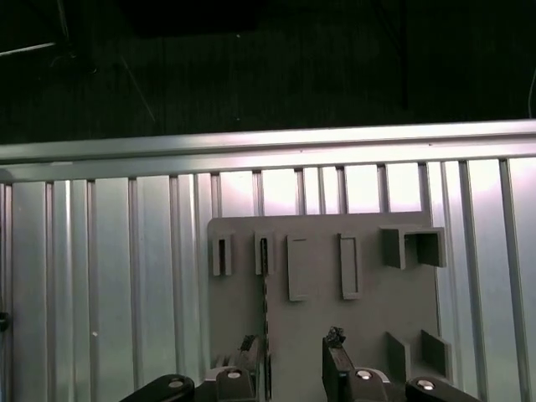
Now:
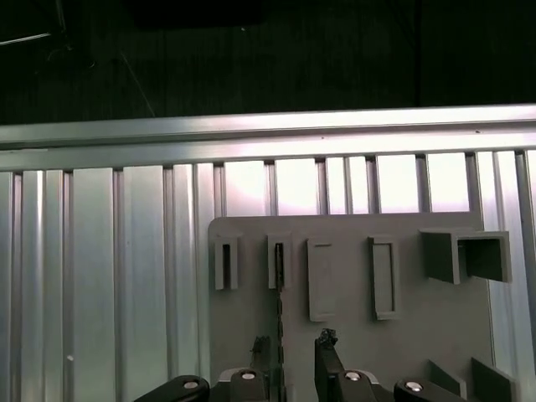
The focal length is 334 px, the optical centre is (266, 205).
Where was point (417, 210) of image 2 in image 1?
[378, 210]
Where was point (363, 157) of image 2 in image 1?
[333, 167]
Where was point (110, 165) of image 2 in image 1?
[126, 175]
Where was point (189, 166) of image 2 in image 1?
[191, 175]
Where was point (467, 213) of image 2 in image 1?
[419, 212]
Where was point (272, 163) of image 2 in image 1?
[259, 172]
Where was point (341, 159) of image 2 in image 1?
[316, 169]
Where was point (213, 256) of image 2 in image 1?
[211, 249]
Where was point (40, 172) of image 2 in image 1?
[68, 182]
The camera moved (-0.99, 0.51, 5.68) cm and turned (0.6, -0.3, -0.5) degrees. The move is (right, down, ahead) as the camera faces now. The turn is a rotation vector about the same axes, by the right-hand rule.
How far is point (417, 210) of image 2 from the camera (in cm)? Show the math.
Match in image 1: (378, 210)
Lens distortion: small
Corrected for the turn = (378, 210) rotated by (-0.6, 0.3, 0.5) degrees = (380, 214)
Shift in x = 380 - 417 = -37 px
Pixels from centre = 380 - 266 = 114 px
Depth = (focal length * move right - pixels from centre * move ahead) / shift = (334 * (-0.99) - 114 * 5.68) / (-37) = (-330.66 - 647.52) / (-37) = -978.18 / (-37) = 26.4 cm
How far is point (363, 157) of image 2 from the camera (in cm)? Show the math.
Match in image 1: (333, 167)
Lens distortion: small
Corrected for the turn = (333, 167) rotated by (-0.6, 0.3, 0.5) degrees = (335, 171)
Shift in x = 335 - 363 = -28 px
Pixels from centre = 335 - 266 = 69 px
Depth = (focal length * move right - pixels from centre * move ahead) / shift = (334 * (-0.99) - 69 * 5.68) / (-28) = (-330.66 - 391.92) / (-28) = -722.58 / (-28) = 25.8 cm
